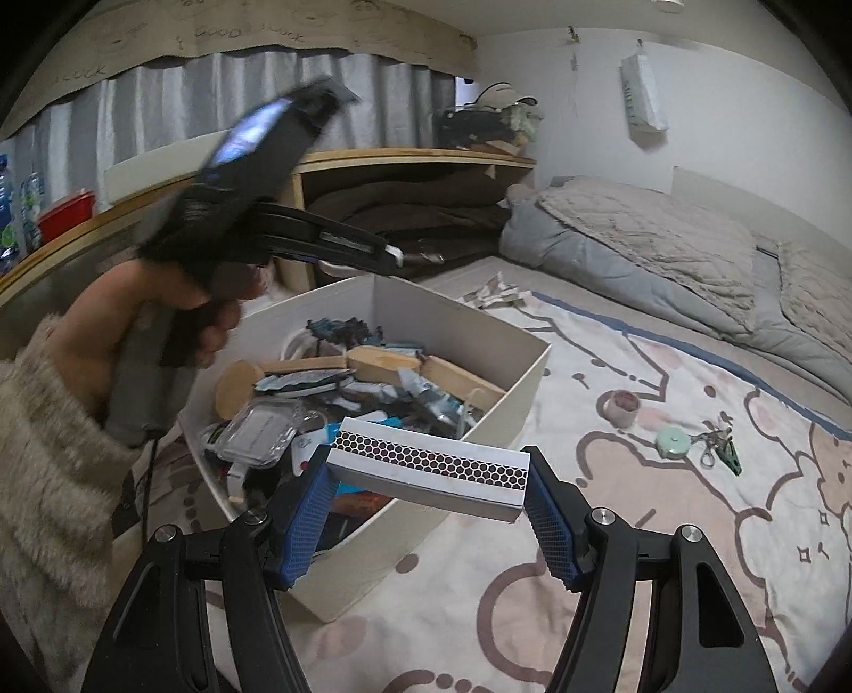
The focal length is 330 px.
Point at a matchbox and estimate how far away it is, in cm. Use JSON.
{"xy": [426, 469], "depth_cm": 9.7}
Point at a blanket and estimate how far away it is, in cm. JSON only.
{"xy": [674, 493], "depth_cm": 26.2}
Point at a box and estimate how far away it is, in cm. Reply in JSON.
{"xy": [527, 373], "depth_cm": 26.9}
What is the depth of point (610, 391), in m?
0.42
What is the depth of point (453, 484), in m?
0.09
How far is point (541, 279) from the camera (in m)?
0.80
